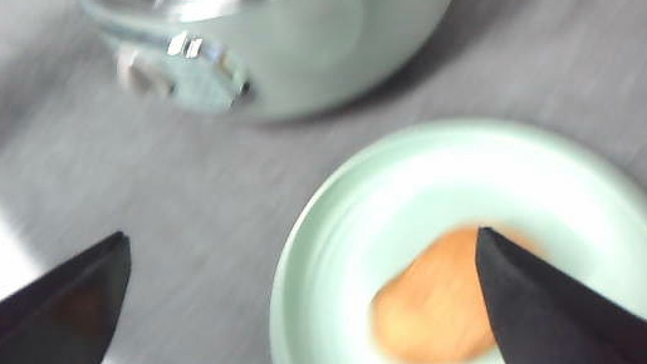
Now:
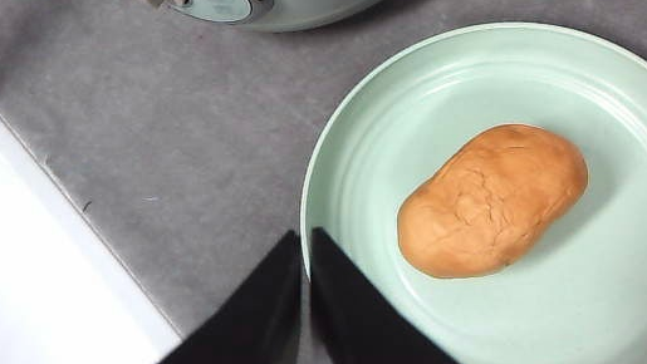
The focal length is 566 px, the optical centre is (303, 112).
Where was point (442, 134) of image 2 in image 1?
[411, 229]
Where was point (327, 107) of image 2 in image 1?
[301, 195]
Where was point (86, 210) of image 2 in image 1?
hidden
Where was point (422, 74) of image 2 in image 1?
[393, 170]
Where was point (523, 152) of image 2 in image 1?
hidden
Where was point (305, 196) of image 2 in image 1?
[277, 286]
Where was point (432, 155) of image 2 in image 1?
[401, 249]
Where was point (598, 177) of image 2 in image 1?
hidden
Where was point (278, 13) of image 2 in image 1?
[258, 106]
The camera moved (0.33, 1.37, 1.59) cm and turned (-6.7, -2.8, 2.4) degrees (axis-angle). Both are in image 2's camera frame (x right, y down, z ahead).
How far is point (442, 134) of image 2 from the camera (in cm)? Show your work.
In image 1: (411, 229)
Lens distortion: small
Corrected for the turn = (411, 229) rotated by (6.7, 2.8, -2.4) degrees = (441, 157)
Parallax in y = 157 − 134 = 23 px
Pixels from centre = 157 − 112 = 45 px
Depth = (focal length × move down − pixels from centre × move ahead) ÷ parallax = (566 × 1.37 − 45 × 1.59) ÷ 23 = (775.42 − 71.55) ÷ 23 = 703.87 ÷ 23 = 30.6 cm
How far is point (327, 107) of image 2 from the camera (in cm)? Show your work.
In image 1: (301, 195)
Lens distortion: small
Corrected for the turn = (301, 195) rotated by (6.7, 2.8, -2.4) degrees = (331, 128)
Parallax in y = 128 − 107 = 21 px
Pixels from centre = 128 − 112 = 16 px
Depth = (focal length × move down − pixels from centre × move ahead) ÷ parallax = (566 × 1.37 − 16 × 1.59) ÷ 21 = (775.42 − 25.44) ÷ 21 = 749.98 ÷ 21 = 35.7 cm
